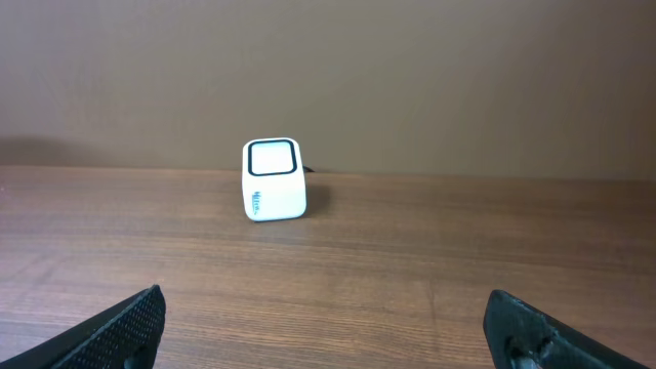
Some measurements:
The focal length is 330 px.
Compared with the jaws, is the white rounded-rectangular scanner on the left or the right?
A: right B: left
B: left
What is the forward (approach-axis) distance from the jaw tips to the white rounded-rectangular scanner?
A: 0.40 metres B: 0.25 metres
A: 0.40 metres
